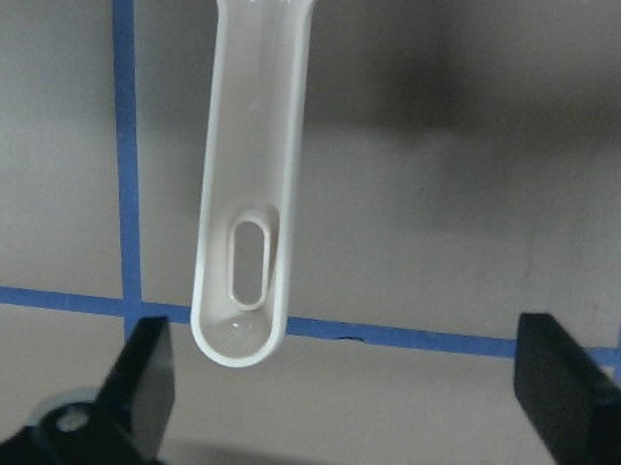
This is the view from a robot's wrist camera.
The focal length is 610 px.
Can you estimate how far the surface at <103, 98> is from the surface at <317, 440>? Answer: 19.1 centimetres
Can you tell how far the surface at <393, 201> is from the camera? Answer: 27.2 centimetres
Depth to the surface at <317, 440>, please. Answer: 30.0 centimetres
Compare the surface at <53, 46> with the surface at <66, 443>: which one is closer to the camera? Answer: the surface at <66, 443>
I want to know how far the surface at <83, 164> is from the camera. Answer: 28.2 centimetres
